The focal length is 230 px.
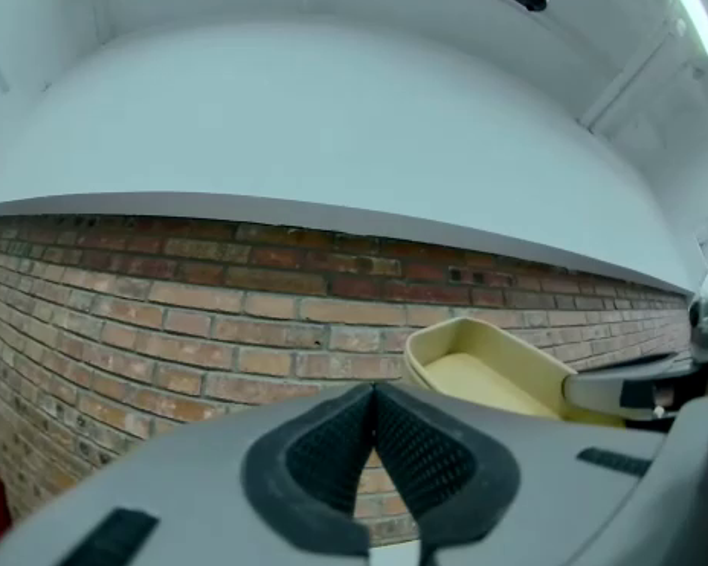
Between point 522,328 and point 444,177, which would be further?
point 522,328

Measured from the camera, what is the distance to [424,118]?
0.574m

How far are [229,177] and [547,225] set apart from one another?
785 millimetres

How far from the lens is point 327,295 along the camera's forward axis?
492mm

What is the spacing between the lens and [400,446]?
0.087 meters

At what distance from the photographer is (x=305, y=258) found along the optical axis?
513 mm

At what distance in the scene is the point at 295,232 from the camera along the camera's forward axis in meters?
0.531

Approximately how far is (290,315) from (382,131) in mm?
491

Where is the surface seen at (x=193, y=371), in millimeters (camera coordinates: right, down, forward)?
(-320, 177, 397)

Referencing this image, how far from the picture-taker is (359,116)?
0.523 meters

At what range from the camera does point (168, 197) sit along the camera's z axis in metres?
0.386

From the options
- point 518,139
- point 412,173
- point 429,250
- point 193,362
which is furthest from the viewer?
point 518,139

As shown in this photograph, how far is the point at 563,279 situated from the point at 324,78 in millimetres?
1053

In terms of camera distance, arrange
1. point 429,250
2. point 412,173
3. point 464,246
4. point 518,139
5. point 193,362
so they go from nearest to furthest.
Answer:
point 193,362 < point 412,173 < point 464,246 < point 429,250 < point 518,139

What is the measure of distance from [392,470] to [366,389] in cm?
4.2

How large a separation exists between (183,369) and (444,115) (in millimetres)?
979

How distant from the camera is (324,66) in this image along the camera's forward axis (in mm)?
616

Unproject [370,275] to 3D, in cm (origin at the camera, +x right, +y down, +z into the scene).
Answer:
(3.6, -1.7, 52.2)

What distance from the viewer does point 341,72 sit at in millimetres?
612

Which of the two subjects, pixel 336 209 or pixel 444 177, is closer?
pixel 336 209

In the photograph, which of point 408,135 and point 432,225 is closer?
point 432,225

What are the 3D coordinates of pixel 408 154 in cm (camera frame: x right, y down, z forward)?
(12.6, -30.6, 49.3)

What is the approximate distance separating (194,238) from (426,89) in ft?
2.952
